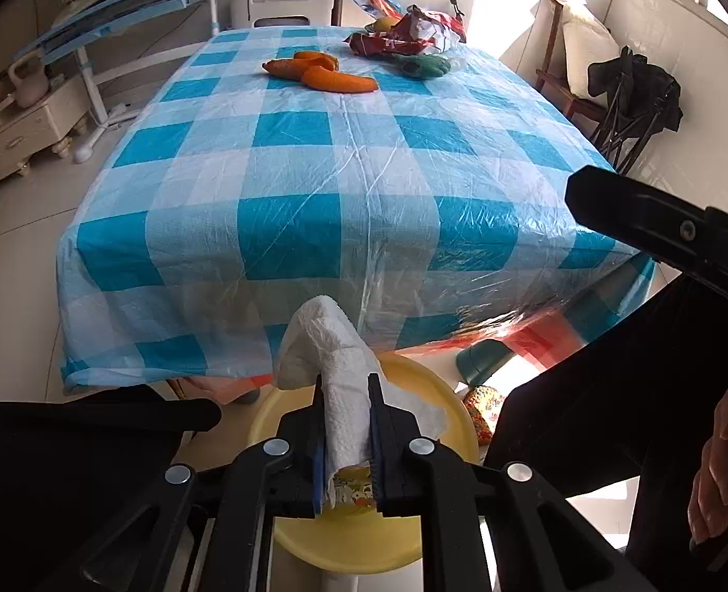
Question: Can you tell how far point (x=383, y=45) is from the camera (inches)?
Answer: Looks like 11.7 in.

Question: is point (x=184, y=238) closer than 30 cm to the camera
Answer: Yes.

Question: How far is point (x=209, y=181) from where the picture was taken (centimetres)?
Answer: Looks like 16.6 cm.

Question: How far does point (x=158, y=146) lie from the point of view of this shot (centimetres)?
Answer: 18.5 cm from the camera.

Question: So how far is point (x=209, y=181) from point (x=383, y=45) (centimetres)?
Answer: 29.1 cm

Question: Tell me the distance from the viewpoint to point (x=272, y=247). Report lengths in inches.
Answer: 6.5 in.

